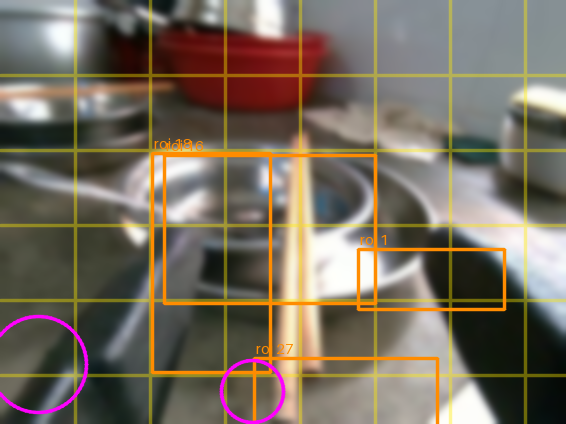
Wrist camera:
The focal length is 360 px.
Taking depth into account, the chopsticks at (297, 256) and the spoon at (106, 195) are 96 millimetres apart.
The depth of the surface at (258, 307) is 155 millimetres.
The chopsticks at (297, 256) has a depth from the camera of 134 millimetres.
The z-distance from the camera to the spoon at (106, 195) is 165 millimetres.
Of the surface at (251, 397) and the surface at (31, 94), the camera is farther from the surface at (31, 94).
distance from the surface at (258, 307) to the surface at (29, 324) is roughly 106 millimetres
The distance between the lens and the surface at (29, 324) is 163 millimetres.
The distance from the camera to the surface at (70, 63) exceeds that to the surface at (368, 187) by 330 millimetres.
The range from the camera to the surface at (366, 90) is 636 millimetres.
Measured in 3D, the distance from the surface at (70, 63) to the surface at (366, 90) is 483 millimetres.
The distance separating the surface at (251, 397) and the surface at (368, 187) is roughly 131 millimetres.
